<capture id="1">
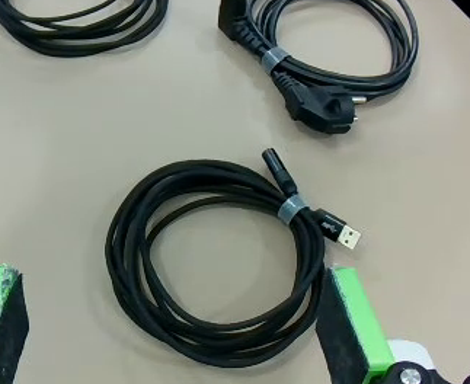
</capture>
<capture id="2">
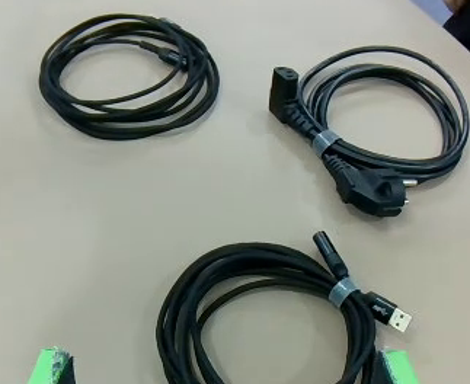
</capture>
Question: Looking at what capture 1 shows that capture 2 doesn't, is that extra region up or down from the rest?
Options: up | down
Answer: down

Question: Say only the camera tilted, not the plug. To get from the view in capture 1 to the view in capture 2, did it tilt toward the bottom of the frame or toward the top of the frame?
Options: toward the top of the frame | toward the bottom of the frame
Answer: toward the top of the frame

